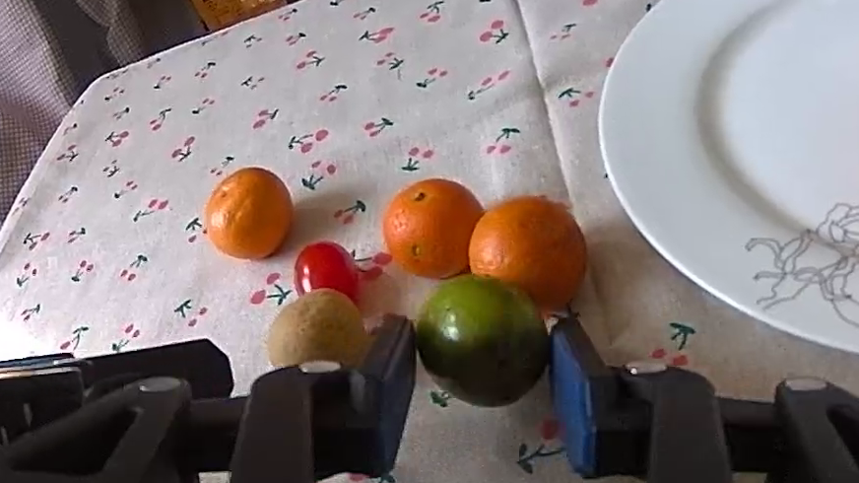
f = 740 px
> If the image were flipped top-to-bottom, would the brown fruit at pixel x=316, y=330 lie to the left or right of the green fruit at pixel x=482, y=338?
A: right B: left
B
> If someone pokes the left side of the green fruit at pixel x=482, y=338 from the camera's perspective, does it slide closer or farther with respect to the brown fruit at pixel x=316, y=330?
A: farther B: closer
A
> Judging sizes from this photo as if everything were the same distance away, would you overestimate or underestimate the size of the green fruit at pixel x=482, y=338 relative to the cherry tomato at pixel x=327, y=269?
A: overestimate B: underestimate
A
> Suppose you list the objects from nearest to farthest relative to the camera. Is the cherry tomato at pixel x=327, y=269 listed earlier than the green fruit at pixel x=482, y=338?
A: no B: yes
A
